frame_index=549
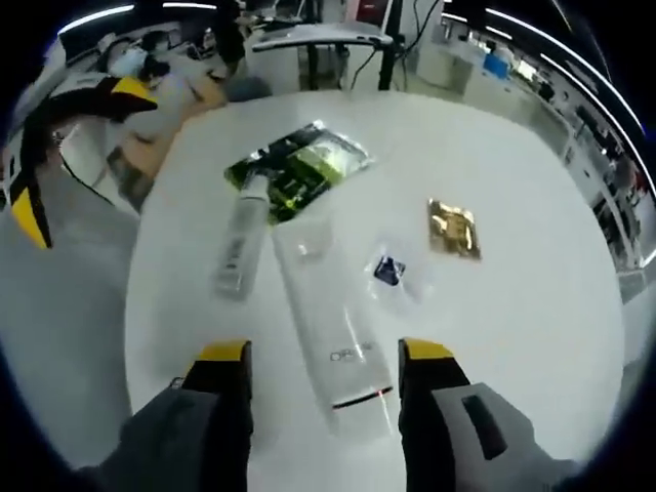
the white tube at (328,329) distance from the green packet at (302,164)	18.0 centimetres
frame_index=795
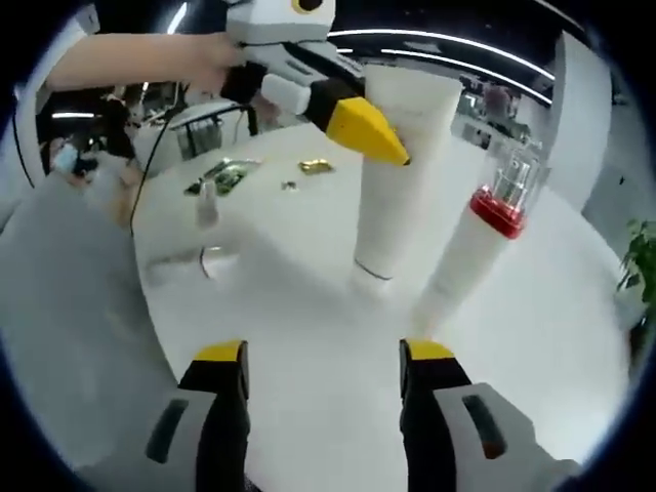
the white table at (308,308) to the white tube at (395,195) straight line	12.6 centimetres
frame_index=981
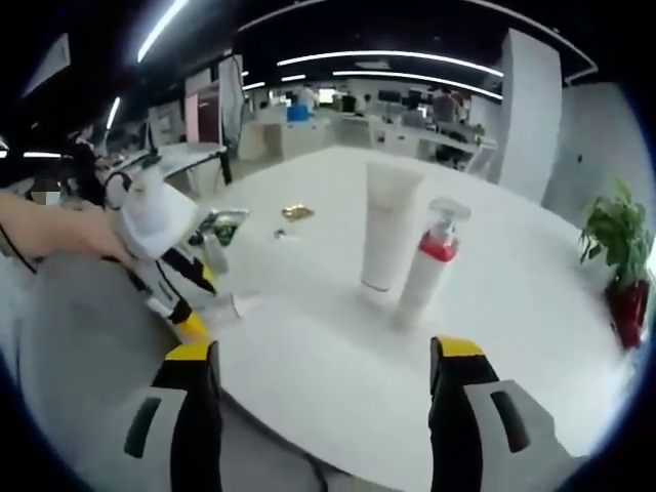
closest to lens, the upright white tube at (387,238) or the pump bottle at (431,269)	The pump bottle
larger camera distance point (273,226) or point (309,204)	Point (309,204)
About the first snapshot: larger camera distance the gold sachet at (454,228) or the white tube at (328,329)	The gold sachet
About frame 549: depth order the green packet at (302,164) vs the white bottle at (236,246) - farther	The green packet
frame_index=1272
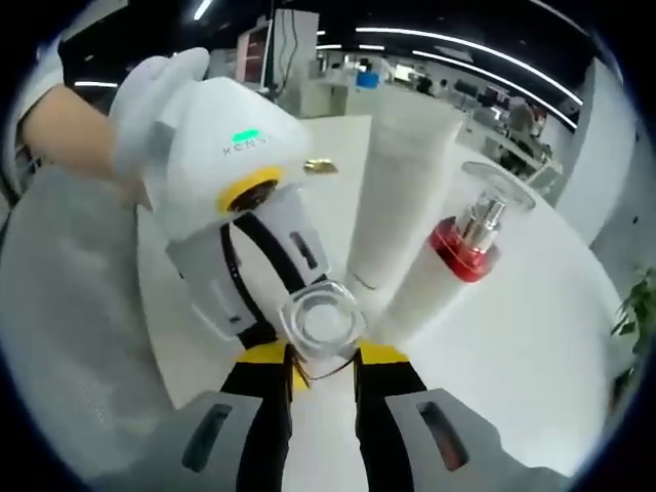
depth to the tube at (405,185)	12.0 centimetres
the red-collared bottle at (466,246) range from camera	9.1 centimetres
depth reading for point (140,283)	20.0 centimetres
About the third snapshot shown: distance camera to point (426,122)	330.6 centimetres
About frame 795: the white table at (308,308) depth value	19.6 centimetres
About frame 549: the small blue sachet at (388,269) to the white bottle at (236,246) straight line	12.8 centimetres
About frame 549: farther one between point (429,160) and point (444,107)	Point (444,107)
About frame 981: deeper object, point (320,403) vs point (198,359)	Point (320,403)
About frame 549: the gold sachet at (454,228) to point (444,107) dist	38.4 centimetres
